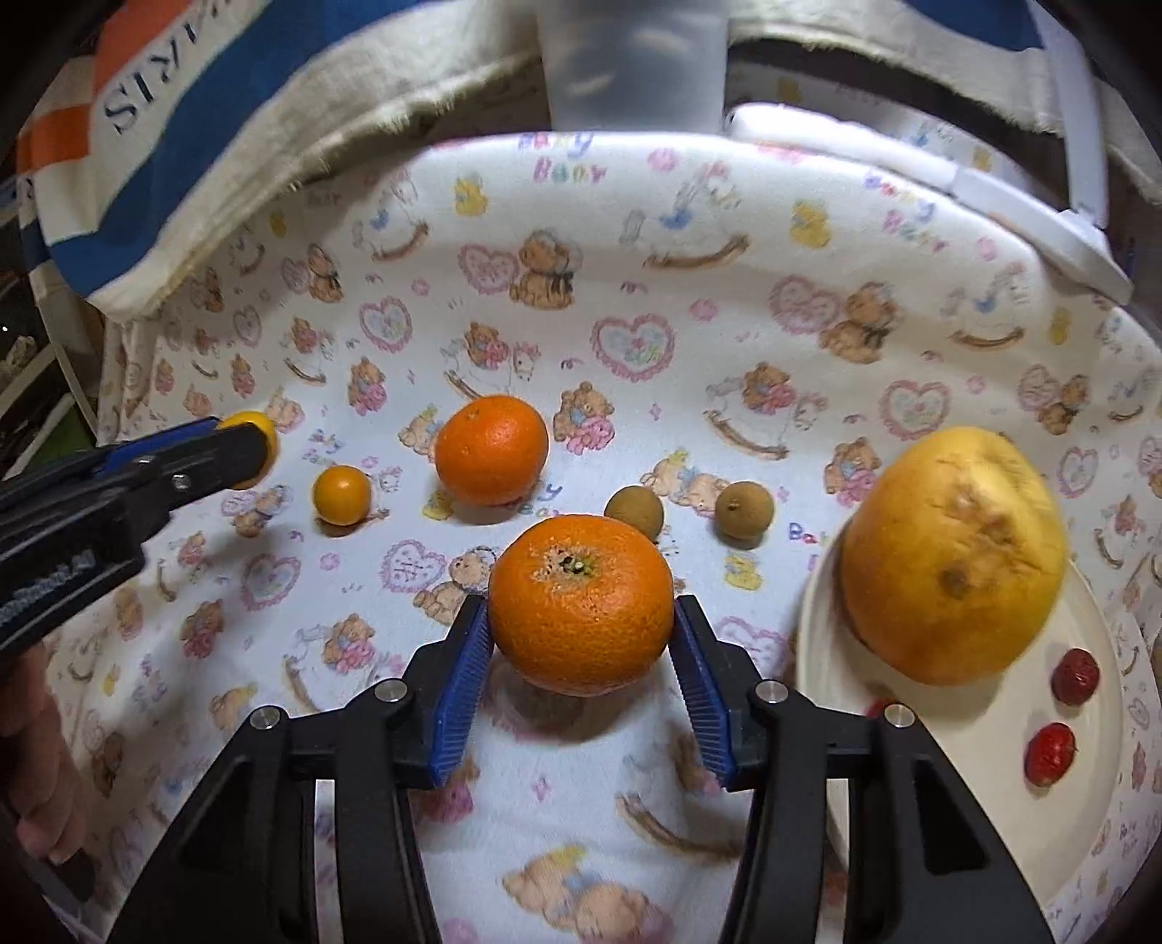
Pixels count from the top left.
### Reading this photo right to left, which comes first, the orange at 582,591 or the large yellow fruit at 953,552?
the large yellow fruit

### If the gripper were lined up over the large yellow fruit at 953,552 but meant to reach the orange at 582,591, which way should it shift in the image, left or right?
left

